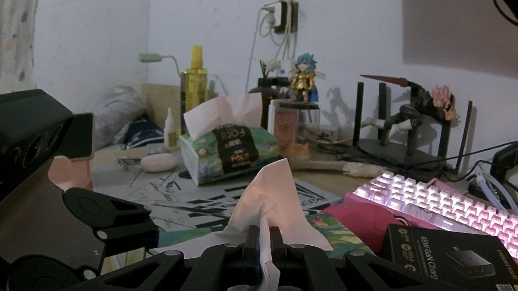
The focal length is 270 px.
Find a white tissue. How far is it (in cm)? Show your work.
Location: (243, 110)
Opposite edges: (184, 122), (262, 106)
Span in pixels = √((262 − 184)² + (122 − 106)²) = 80 px
Actual span ≈ 12.0 cm
Depth = focal length × actual span ÷ span in pixels = 270 × 12.0 ÷ 80 = 40.5 cm
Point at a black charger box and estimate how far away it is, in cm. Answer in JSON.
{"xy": [475, 262], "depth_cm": 15.8}
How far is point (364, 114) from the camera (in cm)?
65.2
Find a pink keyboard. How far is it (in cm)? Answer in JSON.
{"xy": [436, 213], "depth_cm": 25.9}
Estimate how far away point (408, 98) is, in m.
0.545
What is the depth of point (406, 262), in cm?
17.0
